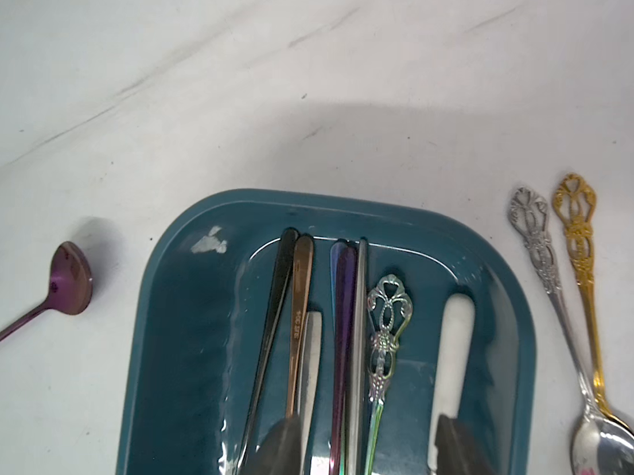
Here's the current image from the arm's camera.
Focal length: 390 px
Prompt: What's the left-right and up-down distance between where the gripper is pointing and the silver spoon @ (613,470)?
Response: Right by 11.3 centimeters and down by 8.8 centimeters.

Prompt: How much approach distance remains between the fingertips and the copper spoon @ (70,272)?
Response: 13.0 centimeters.

Prompt: Given the gripper's current pointing direction, how far ahead of the fingertips is the silver spoon @ (613,470)?
Response: 5.0 centimeters.

